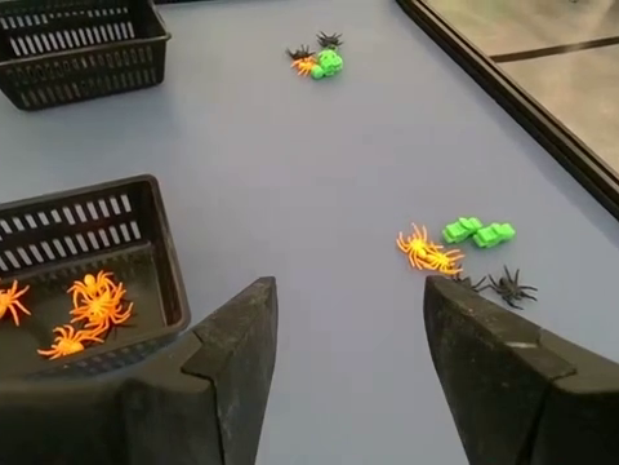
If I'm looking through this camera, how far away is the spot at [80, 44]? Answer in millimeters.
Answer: About 426 mm.
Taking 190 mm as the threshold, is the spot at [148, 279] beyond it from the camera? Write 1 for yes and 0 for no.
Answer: 1
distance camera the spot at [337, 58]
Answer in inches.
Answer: About 18 in.
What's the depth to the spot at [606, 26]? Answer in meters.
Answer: About 2.63 m.
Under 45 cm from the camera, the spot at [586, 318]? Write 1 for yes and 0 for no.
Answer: 1
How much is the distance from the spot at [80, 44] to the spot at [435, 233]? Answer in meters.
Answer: About 0.40 m.
